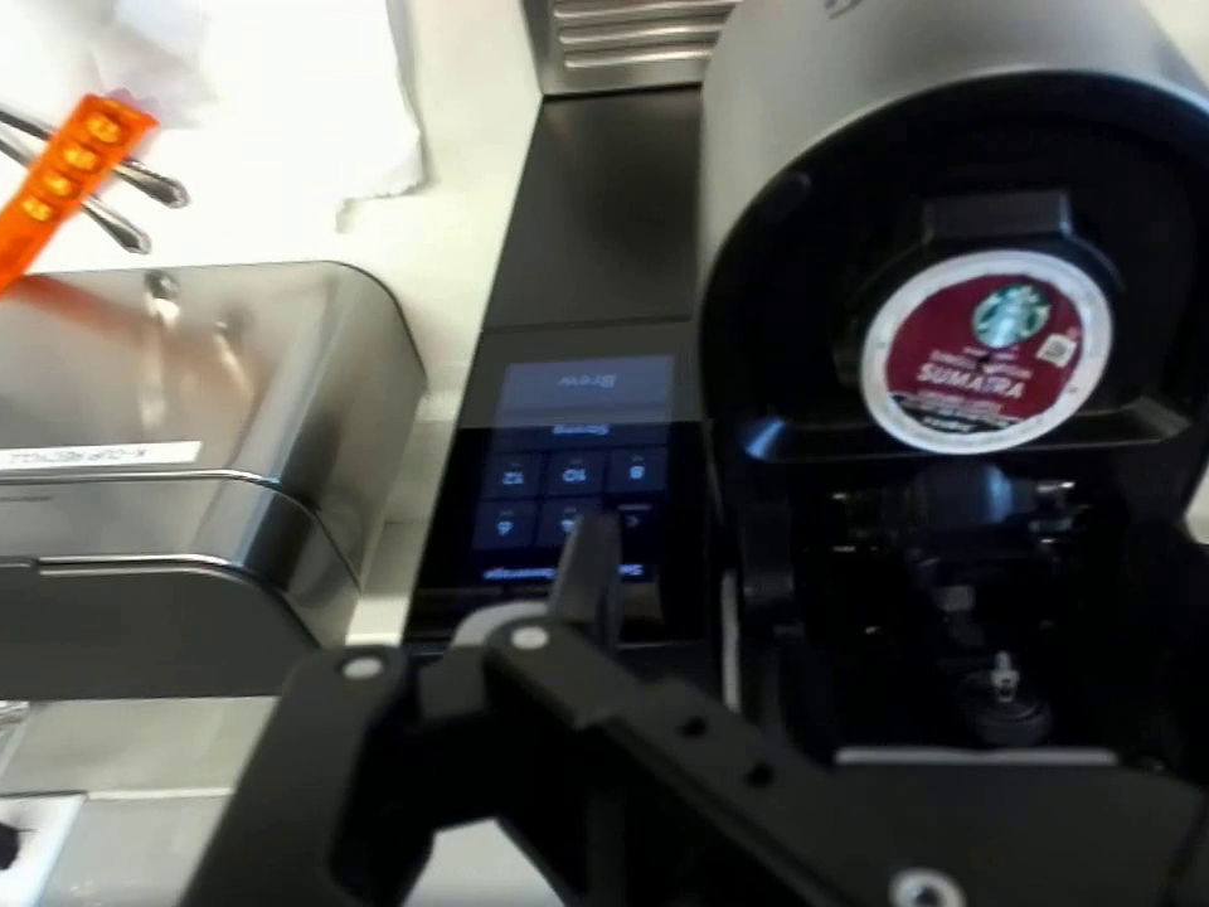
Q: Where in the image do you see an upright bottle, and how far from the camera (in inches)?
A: The camera can't see the upright bottle from here.
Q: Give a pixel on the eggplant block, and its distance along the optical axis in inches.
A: I can't spot any eggplant block.
